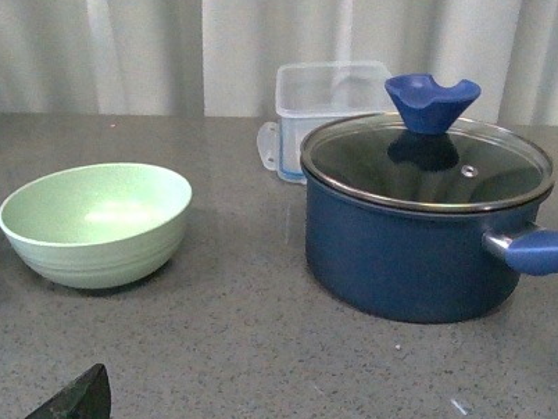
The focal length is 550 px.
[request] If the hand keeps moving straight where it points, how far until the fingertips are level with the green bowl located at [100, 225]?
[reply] 0.331 m.
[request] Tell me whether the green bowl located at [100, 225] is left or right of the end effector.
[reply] Left.
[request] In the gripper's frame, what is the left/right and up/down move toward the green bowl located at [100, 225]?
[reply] 0.158 m to the left and 0.136 m down.
